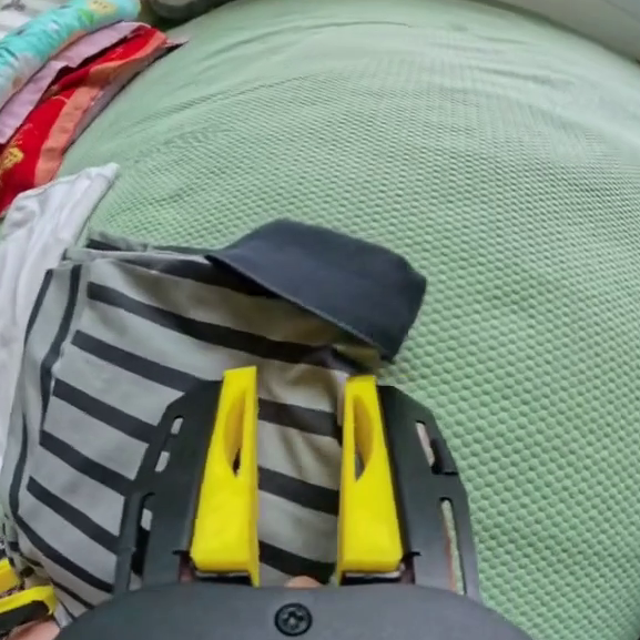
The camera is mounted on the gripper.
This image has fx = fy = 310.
In this image, the depth of the surface at column 71, row 351 is roughly 168 millimeters.
The camera is separated from the surface at column 469, row 615 by 34 millimeters.
The distance between the lens and the surface at column 555, row 375 is 157 millimeters.
